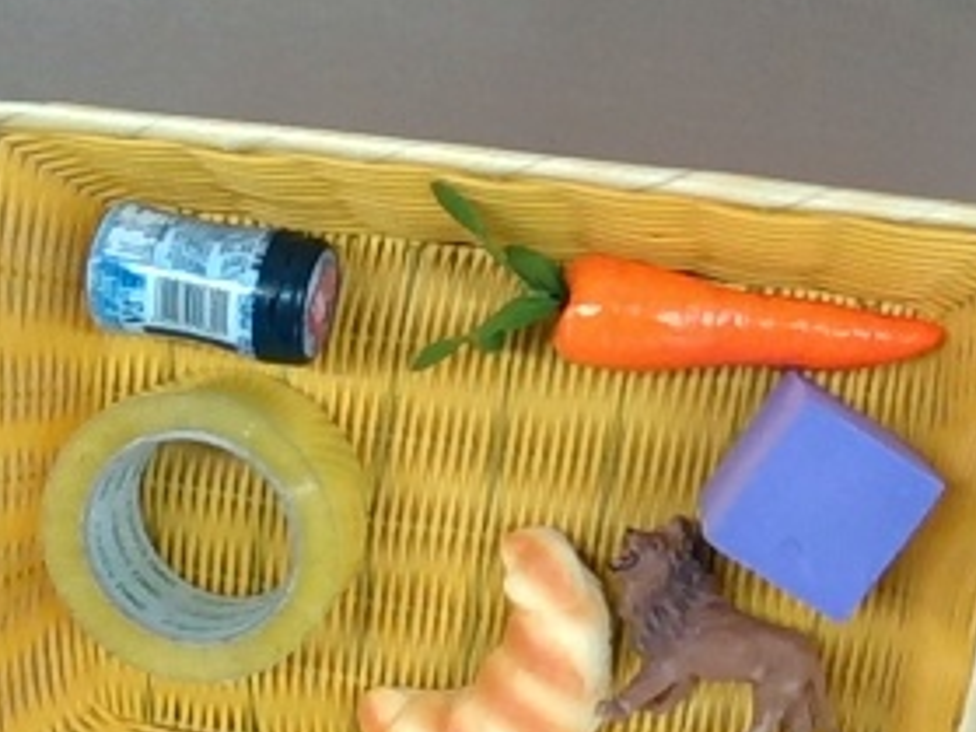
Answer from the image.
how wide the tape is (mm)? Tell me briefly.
The tape has a width of 116 millimeters.
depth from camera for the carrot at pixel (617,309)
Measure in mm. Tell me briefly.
From where the picture was taken, the carrot at pixel (617,309) is about 483 millimeters away.
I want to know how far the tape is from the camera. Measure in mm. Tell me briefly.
Measured from the camera, the tape is 520 millimeters away.
